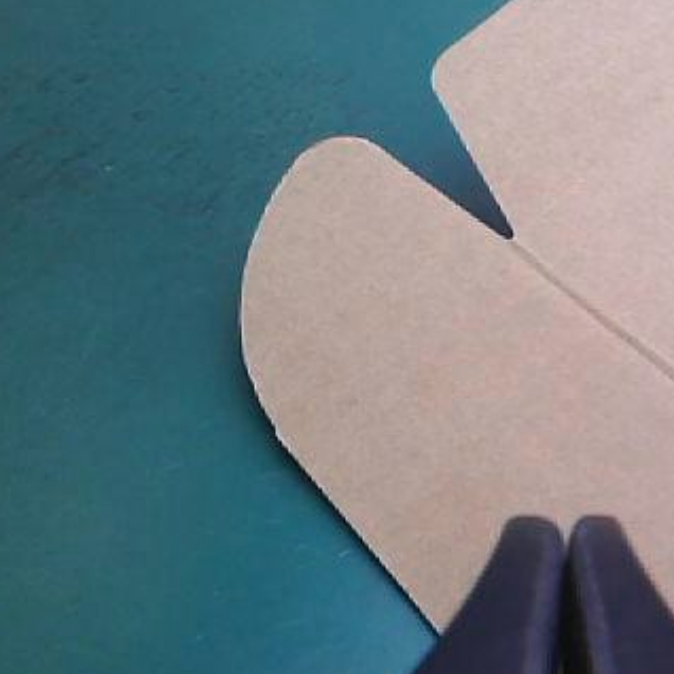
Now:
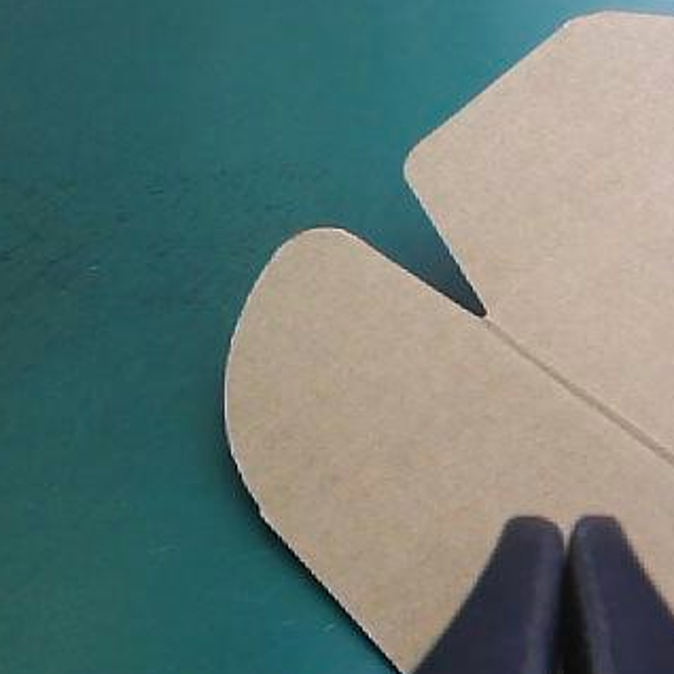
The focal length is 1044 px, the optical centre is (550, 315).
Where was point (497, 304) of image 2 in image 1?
[525, 225]
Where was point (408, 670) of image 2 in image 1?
[423, 606]
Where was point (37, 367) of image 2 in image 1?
[49, 271]
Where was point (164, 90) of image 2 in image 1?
out of view
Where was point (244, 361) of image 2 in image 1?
[261, 274]
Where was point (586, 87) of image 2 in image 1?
out of view
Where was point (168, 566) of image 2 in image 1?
[181, 483]
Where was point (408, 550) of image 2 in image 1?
[425, 477]
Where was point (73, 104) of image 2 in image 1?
out of view
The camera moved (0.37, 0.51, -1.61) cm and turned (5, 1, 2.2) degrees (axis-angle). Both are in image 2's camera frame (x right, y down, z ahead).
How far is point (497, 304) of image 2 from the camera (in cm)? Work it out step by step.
In image 1: (525, 225)
Lens distortion: small
Corrected for the turn = (525, 225) rotated by (-5, -1, -2.2) degrees = (505, 318)
Shift in y = 318 - 304 = 14 px
Pixels from centre = 318 - 315 = 3 px
Depth = (focal length × move down - pixels from centre × move ahead) / shift = (1044 × 0.51 - 3 × (-1.61)) / 14 = (532.44 - (-4.83)) / 14 = 537.27 / 14 = 38.4 cm
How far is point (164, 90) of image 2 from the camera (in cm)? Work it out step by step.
In image 1: out of view, so can't triangulate
Estimated depth ≈ 61.8 cm
